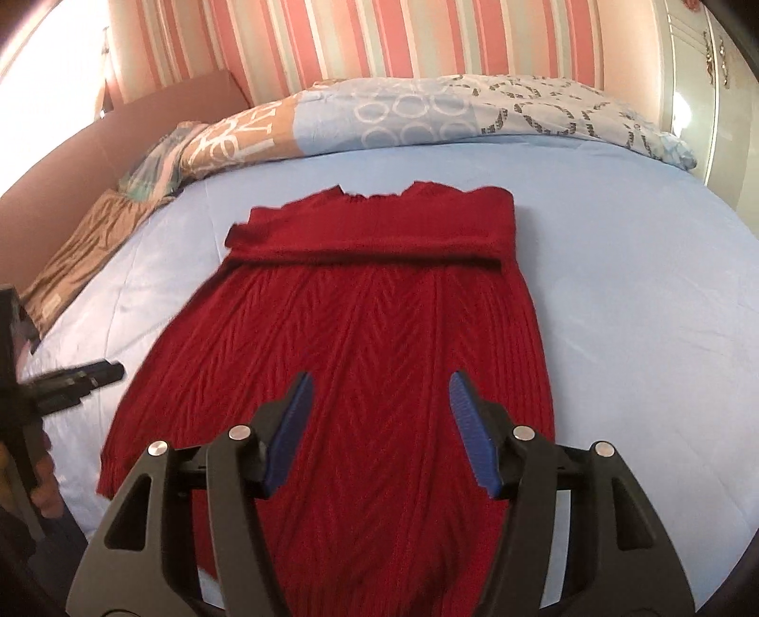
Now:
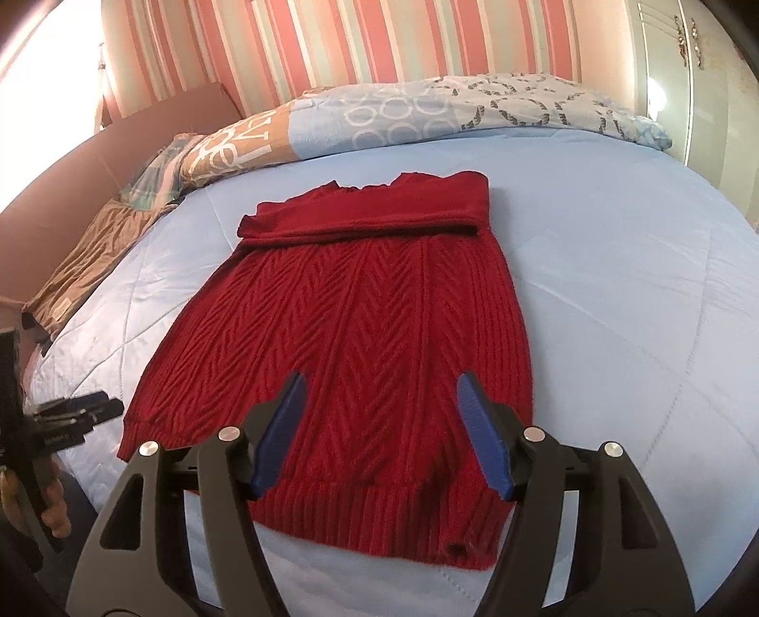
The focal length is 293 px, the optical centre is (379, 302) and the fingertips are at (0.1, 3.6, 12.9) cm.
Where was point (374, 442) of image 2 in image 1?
[365, 543]
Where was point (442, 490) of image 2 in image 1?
[436, 603]
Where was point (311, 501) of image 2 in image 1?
[294, 593]
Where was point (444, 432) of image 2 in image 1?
[445, 538]
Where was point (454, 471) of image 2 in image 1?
[451, 581]
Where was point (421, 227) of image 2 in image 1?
[434, 257]
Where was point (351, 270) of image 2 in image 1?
[350, 307]
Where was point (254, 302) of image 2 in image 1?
[237, 335]
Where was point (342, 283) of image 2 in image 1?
[338, 323]
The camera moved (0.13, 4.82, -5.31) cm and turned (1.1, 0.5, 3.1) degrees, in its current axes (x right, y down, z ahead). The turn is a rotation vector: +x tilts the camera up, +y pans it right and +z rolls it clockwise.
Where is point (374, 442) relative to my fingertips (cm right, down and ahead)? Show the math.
In image 1: (365, 543)
Lens distortion: too large to triangulate
Depth by eye ≈ 18.1 cm
Right of the camera ≈ -0.3 cm
Down from the camera ≈ 9.4 cm
From the fingertips = (right, down, depth) − fingertips = (-0.3, 9.4, 18.1) − (0.1, 3.6, 12.9) = (-0.4, 5.8, 5.2) cm
Would closing now pinch that exact spot? no
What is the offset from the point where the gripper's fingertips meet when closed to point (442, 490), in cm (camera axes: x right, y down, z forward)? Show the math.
In image 1: (436, 603)
Lens distortion: too large to triangulate
Depth by eye ≈ 14.7 cm
Right of the camera ≈ 3.8 cm
Down from the camera ≈ 11.3 cm
From the fingertips = (right, down, depth) − fingertips = (3.8, 11.3, 14.7) − (0.1, 3.6, 12.9) = (3.7, 7.7, 1.8) cm
Would closing now pinch that exact spot? no
